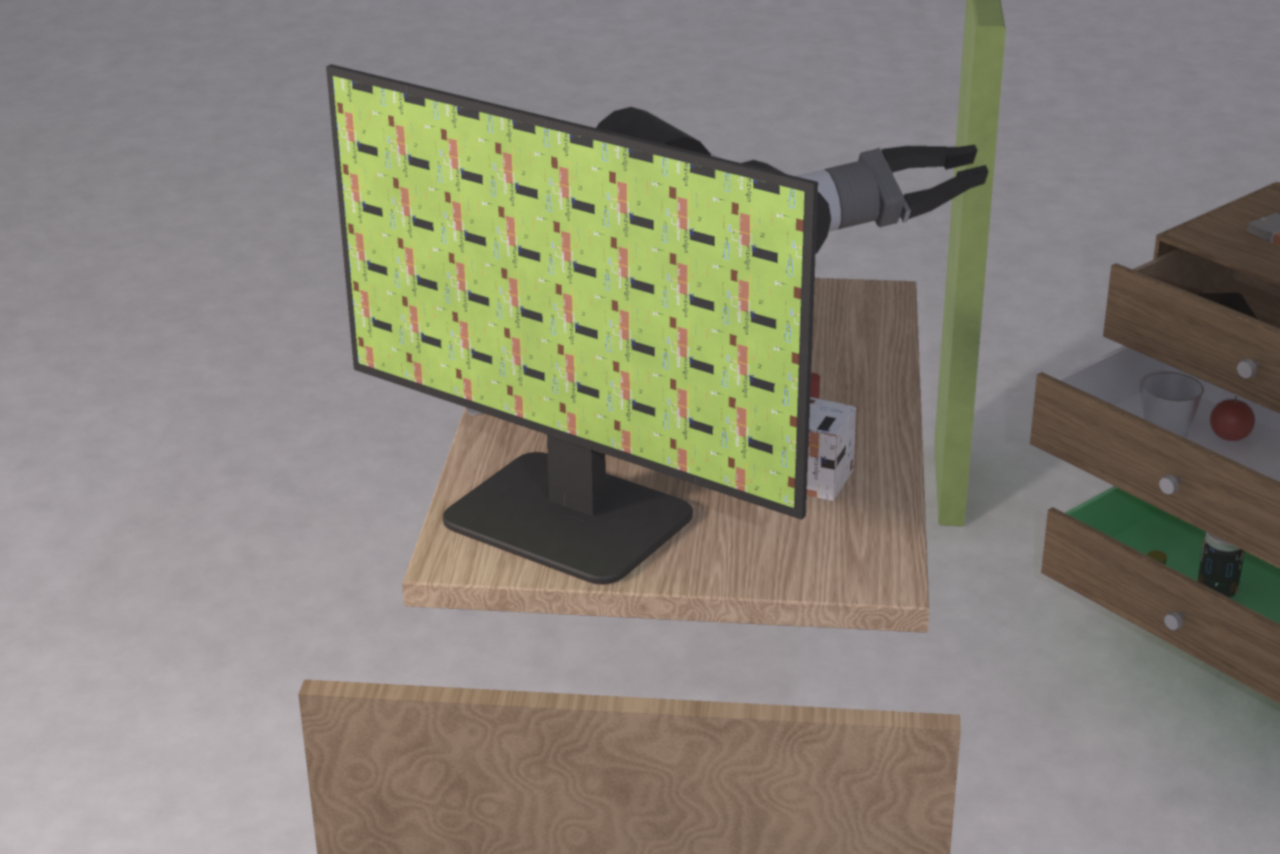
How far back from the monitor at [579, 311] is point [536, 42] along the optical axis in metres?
3.89 m
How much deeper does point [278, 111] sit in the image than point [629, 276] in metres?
3.49 m
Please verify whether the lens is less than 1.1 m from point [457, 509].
No
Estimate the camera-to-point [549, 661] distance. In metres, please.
3.26 m
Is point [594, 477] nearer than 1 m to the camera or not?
No
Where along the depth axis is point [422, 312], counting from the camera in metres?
2.07 m
